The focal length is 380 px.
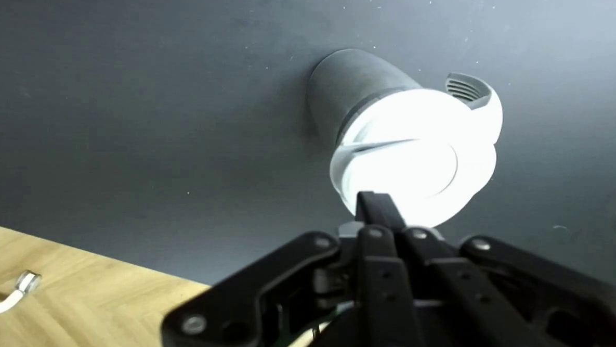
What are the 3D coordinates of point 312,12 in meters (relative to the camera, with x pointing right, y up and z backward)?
(0.005, 0.169, -0.402)

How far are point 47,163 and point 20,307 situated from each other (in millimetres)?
1364

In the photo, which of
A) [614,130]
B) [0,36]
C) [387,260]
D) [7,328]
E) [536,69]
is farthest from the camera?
[7,328]

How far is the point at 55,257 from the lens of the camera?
1365 millimetres

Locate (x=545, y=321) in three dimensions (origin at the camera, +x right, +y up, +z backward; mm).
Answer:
(65, -41, -104)

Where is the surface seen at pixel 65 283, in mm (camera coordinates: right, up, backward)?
(-899, -409, -1409)

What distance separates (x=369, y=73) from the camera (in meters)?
0.287

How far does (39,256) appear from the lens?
1359 millimetres

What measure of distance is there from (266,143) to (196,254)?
0.606ft

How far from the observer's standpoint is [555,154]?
48.4cm

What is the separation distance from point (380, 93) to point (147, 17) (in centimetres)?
29.3

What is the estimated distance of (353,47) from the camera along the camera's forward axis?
41.8 cm

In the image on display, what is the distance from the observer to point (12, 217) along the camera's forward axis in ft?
1.558

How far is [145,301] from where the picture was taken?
146.2cm

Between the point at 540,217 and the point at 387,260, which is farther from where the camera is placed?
the point at 540,217

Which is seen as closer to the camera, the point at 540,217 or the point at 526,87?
the point at 526,87

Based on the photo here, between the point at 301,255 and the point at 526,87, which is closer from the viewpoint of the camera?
the point at 301,255

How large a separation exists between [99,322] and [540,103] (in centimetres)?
164.2

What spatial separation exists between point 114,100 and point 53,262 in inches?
49.00

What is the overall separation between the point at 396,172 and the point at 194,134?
0.987 feet

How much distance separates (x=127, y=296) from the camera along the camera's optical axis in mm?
1448

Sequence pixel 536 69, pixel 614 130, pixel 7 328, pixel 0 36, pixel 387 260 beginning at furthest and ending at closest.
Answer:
pixel 7 328 > pixel 614 130 > pixel 536 69 > pixel 0 36 > pixel 387 260

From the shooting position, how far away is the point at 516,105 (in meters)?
0.455
